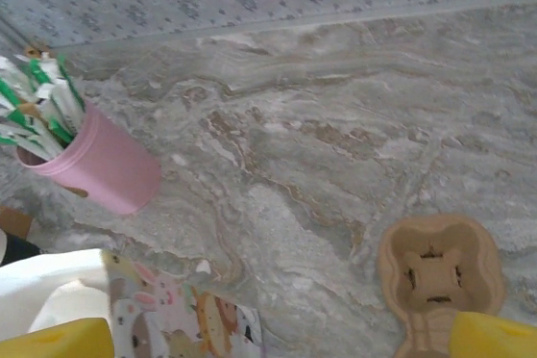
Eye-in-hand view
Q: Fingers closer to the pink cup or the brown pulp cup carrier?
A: brown pulp cup carrier
